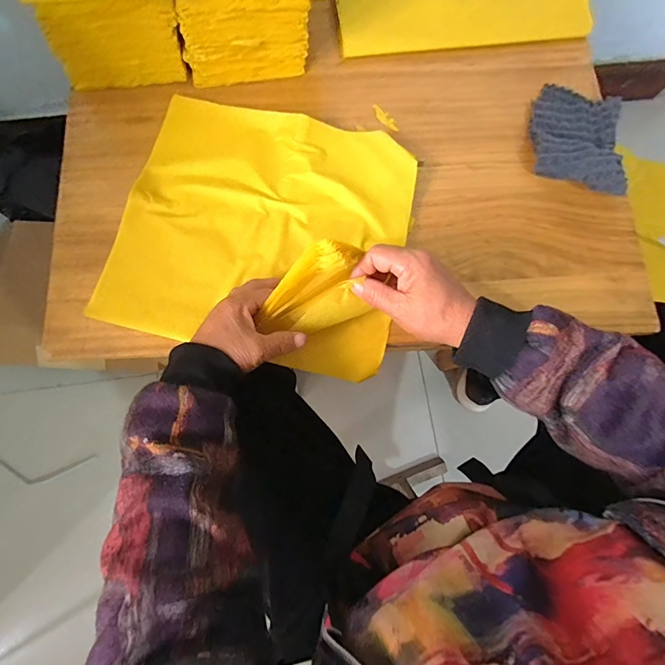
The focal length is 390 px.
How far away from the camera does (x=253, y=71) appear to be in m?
0.484

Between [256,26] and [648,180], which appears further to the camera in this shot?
[648,180]

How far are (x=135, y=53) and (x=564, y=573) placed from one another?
2.091 feet

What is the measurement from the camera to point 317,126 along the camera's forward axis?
461 millimetres

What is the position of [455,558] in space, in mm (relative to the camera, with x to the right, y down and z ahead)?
(82, 154, 263)

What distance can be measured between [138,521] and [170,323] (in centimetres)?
21.3

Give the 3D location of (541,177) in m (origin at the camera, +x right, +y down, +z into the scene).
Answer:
(0.248, -0.183, 0.483)

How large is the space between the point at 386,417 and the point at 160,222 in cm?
63.3

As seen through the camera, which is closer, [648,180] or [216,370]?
[216,370]

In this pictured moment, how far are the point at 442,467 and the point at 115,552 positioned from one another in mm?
708

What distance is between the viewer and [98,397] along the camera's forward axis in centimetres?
84.2

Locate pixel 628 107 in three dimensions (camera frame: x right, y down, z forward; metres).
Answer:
(0.830, -0.634, 1.168)

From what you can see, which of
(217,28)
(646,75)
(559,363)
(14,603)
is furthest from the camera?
(646,75)

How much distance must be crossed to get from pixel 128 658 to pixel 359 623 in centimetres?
13.5

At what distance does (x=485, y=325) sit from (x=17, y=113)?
3.568ft

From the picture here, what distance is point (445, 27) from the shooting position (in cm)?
53.9

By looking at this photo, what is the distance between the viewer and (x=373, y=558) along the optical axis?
342 mm

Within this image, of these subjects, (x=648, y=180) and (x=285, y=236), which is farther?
(x=648, y=180)

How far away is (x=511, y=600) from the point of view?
22.4 centimetres

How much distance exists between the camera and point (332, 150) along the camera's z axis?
0.458 metres

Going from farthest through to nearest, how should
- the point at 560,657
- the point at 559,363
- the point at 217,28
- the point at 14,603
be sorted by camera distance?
the point at 14,603
the point at 217,28
the point at 559,363
the point at 560,657

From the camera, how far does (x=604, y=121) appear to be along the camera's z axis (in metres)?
0.495

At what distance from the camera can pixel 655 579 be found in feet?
0.667
